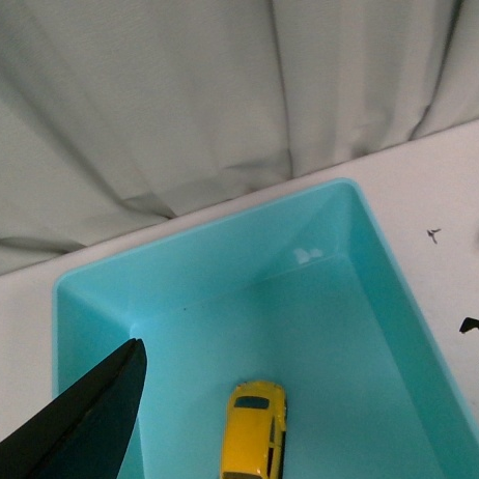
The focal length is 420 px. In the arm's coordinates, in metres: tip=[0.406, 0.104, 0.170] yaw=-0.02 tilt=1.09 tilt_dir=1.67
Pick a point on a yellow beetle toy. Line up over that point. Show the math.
Yellow beetle toy: pixel (252, 442)
Where the gripper would land: (344, 455)
Gap right in the picture ≈ -0.061 m
Gap up in the picture ≈ 0.005 m
Picture right, in the arm's axes = (cos(yaw), sin(yaw)) = (cos(-0.02), sin(-0.02)) = (1.000, -0.020)
Picture up, in the arm's axes = (-sin(yaw), cos(yaw)) = (0.020, 1.000)
Move = gap right × picture right + gap up × picture up = -0.061 × (1.000, -0.020) + 0.005 × (0.020, 1.000) = (-0.061, 0.006) m
Goal = tip + move = (0.406, 0.104) + (-0.061, 0.006) = (0.345, 0.110) m
Length of the move = √((-0.061)² + 0.006²) = 0.061 m
Lined up before the move (within 0.02 m)? 0.061 ≥ 0.02, so no
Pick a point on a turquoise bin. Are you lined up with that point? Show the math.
Turquoise bin: pixel (393, 281)
Where the gripper would land: (344, 455)
Gap right in the picture ≈ 0.045 m
Gap up in the picture ≈ 0.099 m
Picture right, in the arm's axes = (cos(yaw), sin(yaw)) = (cos(-0.02), sin(-0.02)) = (1.000, -0.020)
Picture up, in the arm's axes = (-sin(yaw), cos(yaw)) = (0.020, 1.000)
Move = gap right × picture right + gap up × picture up = 0.045 × (1.000, -0.020) + 0.099 × (0.020, 1.000) = (0.047, 0.098) m
Goal = tip + move = (0.406, 0.104) + (0.047, 0.098) = (0.453, 0.202) m
Length of the move = √(0.047² + 0.098²) = 0.109 m
Lined up (within 0.02 m)? 0.109 ≥ 0.02, so no
